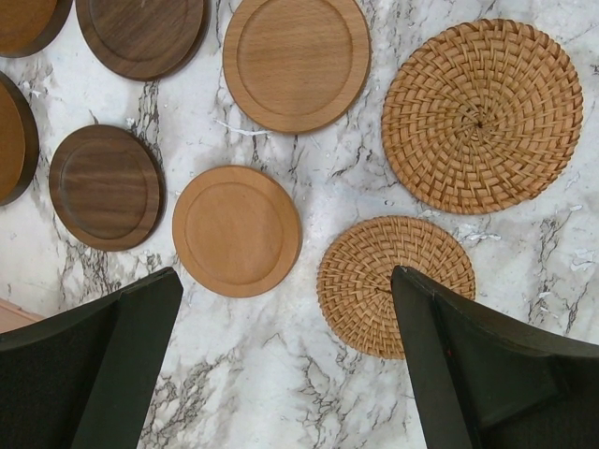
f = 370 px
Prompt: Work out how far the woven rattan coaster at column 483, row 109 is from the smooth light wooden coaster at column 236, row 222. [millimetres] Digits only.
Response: 164

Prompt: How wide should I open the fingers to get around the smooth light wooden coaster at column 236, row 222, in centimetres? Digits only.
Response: 8.8

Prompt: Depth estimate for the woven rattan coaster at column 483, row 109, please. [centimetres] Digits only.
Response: 20.6

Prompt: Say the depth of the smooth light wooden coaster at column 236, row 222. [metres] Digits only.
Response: 0.244

